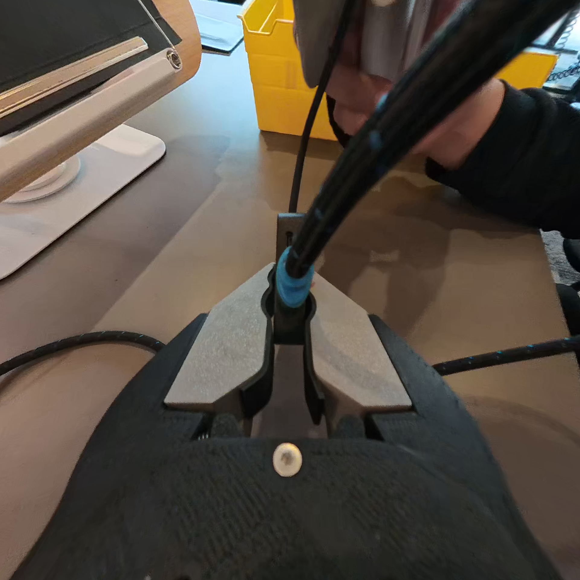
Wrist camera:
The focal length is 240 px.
**Question:** Is it pixel (215,36) or pixel (319,70) that's closer to the camera?
(1) pixel (215,36) (2) pixel (319,70)
**Answer:** (2) pixel (319,70)

**Question:** Tell me how far it is between pixel (513,25) and pixel (44,427).
(1) 24.6 centimetres (2) 11.7 centimetres
**Answer:** (1) 24.6 centimetres

**Question:** How far off is pixel (2,395) from whoever took this picture?
(1) 10.5 centimetres (2) 15.7 centimetres (3) 7.0 centimetres
**Answer:** (2) 15.7 centimetres

